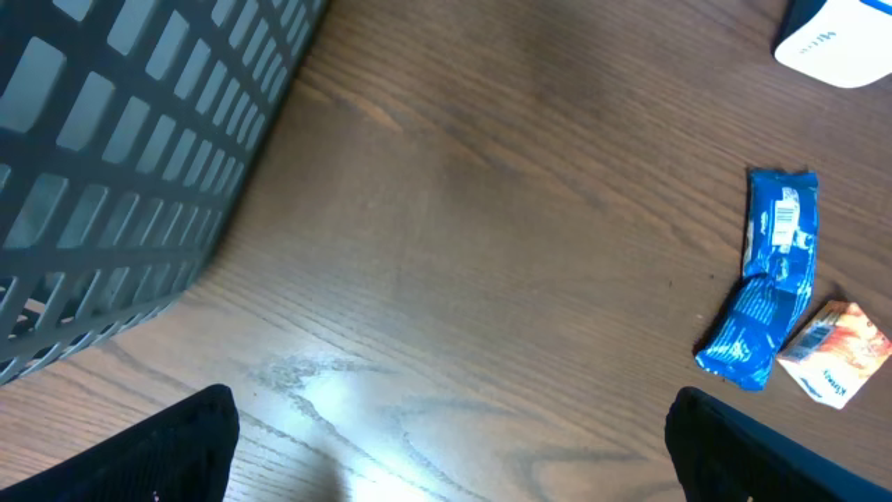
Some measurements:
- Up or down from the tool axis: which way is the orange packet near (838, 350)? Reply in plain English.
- It's down.
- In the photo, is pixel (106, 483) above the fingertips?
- No.
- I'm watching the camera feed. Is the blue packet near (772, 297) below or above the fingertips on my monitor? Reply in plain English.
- In the image, the blue packet near (772, 297) is above the fingertips.
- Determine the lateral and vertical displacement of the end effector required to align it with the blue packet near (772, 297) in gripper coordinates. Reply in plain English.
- Go 268 mm to the right and 125 mm down.
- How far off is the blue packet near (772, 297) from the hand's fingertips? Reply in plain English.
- About 385 mm from the blue packet near (772, 297).
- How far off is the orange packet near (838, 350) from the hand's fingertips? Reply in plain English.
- About 419 mm from the orange packet near (838, 350).
